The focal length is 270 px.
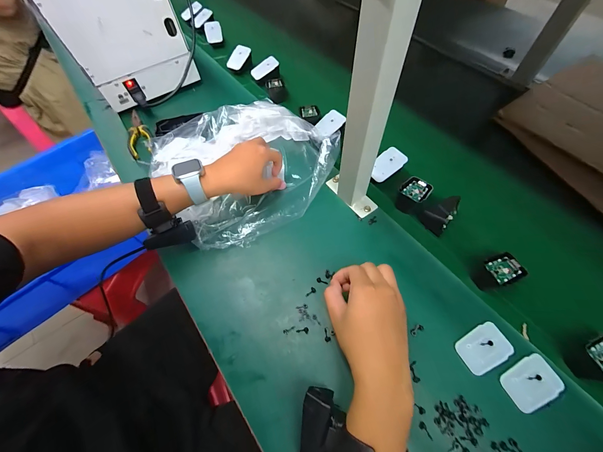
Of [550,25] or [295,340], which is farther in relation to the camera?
[550,25]

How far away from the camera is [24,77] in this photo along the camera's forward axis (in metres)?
1.043

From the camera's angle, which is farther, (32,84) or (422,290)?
(32,84)

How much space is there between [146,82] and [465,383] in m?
0.810

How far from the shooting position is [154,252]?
0.846 metres

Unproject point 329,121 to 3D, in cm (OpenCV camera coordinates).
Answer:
(5.8, -21.6, 54.7)

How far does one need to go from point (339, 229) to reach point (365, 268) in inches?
5.23

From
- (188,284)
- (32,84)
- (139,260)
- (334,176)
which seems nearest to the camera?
(188,284)

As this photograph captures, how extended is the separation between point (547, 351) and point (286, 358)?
35.0 centimetres

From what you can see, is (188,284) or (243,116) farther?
(243,116)

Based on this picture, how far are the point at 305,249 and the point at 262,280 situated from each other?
0.085 meters

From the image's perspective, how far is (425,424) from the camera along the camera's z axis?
12.40 inches

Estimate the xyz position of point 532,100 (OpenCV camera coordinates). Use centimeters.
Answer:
(53.0, -28.8, 61.0)

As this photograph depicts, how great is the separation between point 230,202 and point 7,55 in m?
1.210

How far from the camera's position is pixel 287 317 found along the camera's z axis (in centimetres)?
38.1

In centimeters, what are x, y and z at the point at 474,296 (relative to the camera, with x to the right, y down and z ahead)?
(25.4, 10.4, 38.8)

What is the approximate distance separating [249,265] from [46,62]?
1323 millimetres

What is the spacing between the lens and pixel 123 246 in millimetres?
683

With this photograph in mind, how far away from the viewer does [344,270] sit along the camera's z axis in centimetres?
34.5

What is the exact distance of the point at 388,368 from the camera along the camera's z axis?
25.7 centimetres

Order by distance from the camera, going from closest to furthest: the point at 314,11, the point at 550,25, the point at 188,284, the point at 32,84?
the point at 188,284 < the point at 550,25 < the point at 32,84 < the point at 314,11

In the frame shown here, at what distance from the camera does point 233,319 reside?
1.260 ft

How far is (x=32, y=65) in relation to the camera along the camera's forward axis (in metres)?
1.024
